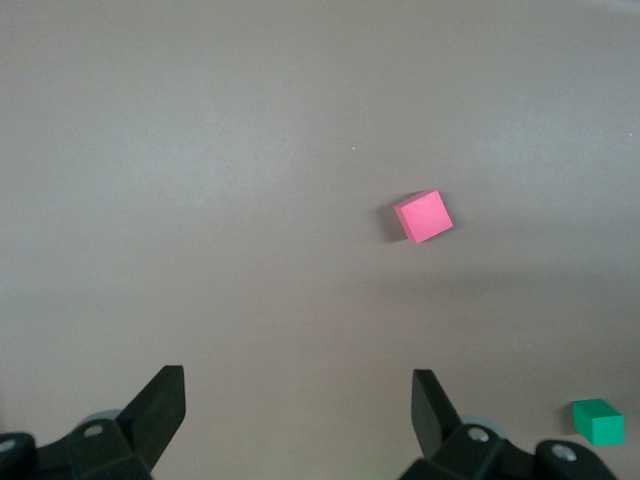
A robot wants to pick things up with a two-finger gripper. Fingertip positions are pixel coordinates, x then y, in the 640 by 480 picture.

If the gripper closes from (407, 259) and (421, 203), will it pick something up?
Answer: No

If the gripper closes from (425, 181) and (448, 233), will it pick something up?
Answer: Yes

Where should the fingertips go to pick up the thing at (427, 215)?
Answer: [[413, 188], [430, 241]]

